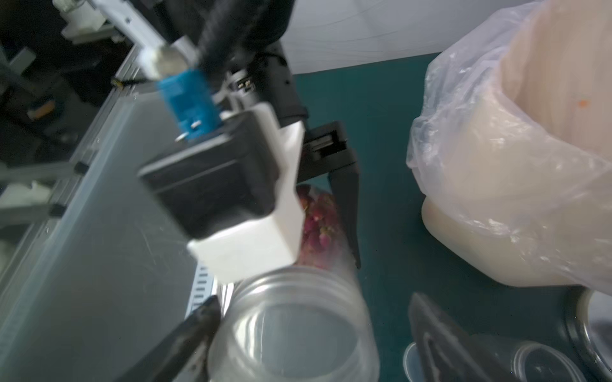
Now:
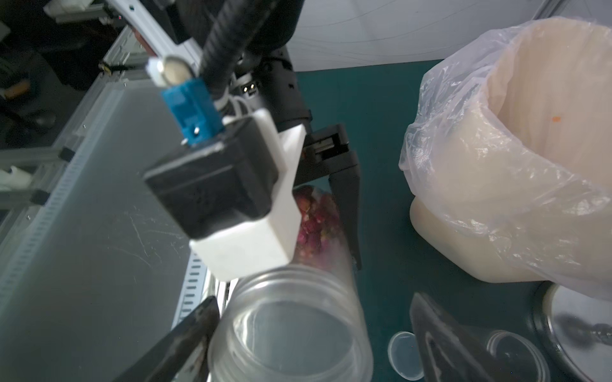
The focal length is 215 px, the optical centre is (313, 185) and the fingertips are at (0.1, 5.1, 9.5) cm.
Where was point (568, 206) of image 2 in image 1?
[604, 200]
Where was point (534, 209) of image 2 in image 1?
[563, 205]
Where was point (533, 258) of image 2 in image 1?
[564, 262]
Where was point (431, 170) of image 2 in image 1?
[441, 166]
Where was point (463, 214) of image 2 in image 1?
[480, 213]
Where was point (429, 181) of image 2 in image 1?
[440, 179]
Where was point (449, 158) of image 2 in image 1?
[461, 152]
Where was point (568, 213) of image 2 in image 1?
[605, 208]
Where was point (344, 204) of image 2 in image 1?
[344, 202]
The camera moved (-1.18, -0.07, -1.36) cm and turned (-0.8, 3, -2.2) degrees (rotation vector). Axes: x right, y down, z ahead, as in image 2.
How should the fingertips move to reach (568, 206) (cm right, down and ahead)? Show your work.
Match in image 1: (604, 200)
Lens distortion: small
Corrected for the turn = (604, 200) rotated by (0.8, -3, 2.2) degrees = (573, 206)
Disparity in x = 573 - 568 = 5 px, too small to triangulate
Depth ≈ 15.7 cm
Right of the camera ≈ 18.7 cm
Down from the camera ≈ 1.4 cm
Offset = (right, down, depth) - fingertips = (18.7, 1.4, 15.7) - (0.1, 5.1, 9.5) = (18.6, -3.7, 6.2) cm
Is that point where the fingertips would close? no
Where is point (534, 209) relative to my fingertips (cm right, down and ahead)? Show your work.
Match in image 1: (563, 205)
Lens distortion: small
Corrected for the turn = (563, 205) rotated by (0.8, -3, 2.2) degrees = (537, 210)
Disparity in x = 537 - 534 = 3 px, too small to triangulate
Depth ≈ 17.0 cm
Right of the camera = (x - centre x) * depth / focal length = (534 - 313) * 17.0 / 215 = 17.5 cm
Down from the camera = (y - centre y) * depth / focal length = (209 - 185) * 17.0 / 215 = 1.9 cm
Offset = (right, down, depth) - fingertips = (17.5, 1.9, 17.0) - (0.1, 5.1, 9.5) = (17.4, -3.2, 7.5) cm
Is that point where the fingertips would close? no
